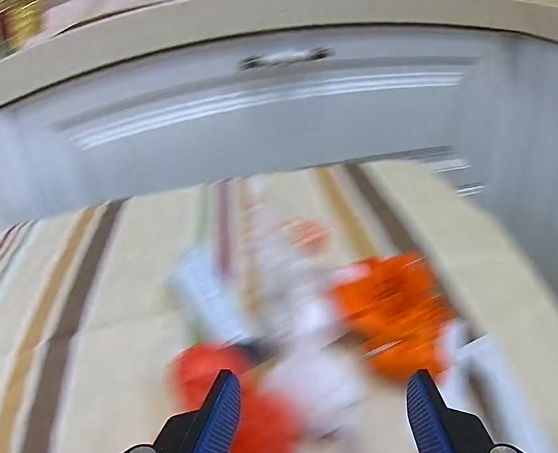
Looking at this photo, what's the depth of the point at [228, 51] in centimetres? Number only.
Answer:
49.3
what depth is the point at [523, 341] at
In centimetres, please. Number only.
Answer:
21.8
the depth at the point at [453, 119] in centimetres? Number only.
Answer:
63.1
From where this photo was taken, how far away is the point at [19, 188] in centimetres? Number only.
Answer:
50.4
how far away is the point at [71, 48] from the camera in this shot
In centimetres, please. Number only.
Answer:
42.3
does the camera sit more than 100 cm from the point at [140, 148]
Answer:
no
Check whether the distance from the camera to the point at [329, 342] exceeds 50 cm.
Answer:
no
